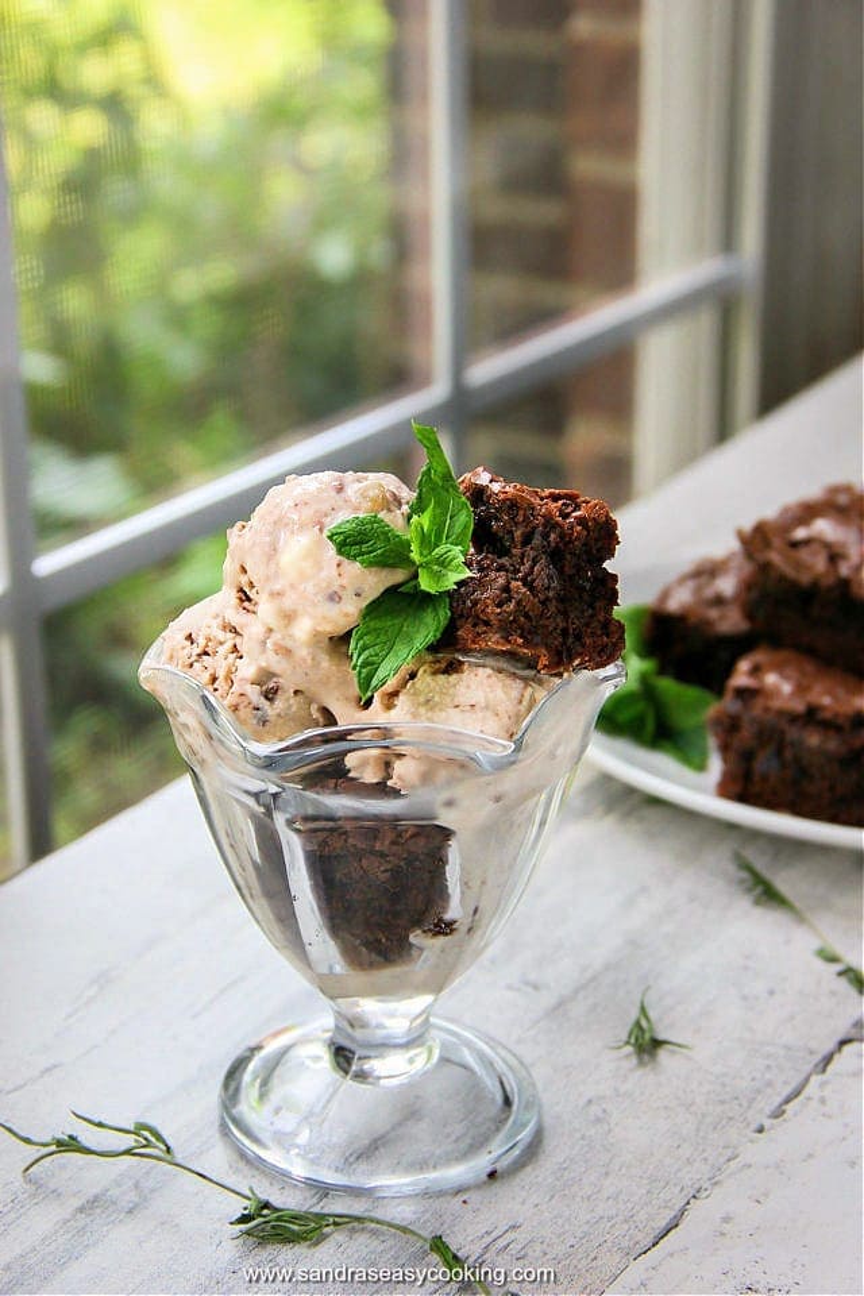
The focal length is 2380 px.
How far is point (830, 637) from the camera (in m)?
0.702
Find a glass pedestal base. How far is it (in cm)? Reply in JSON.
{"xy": [381, 1115], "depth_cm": 55.7}
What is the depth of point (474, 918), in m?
0.522
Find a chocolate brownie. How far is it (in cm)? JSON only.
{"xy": [537, 577], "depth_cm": 50.7}
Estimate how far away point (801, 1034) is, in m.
0.593
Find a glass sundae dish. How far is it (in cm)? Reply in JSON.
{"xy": [373, 832], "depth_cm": 50.2}
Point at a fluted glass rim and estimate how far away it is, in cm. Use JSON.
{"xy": [377, 728], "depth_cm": 49.5}
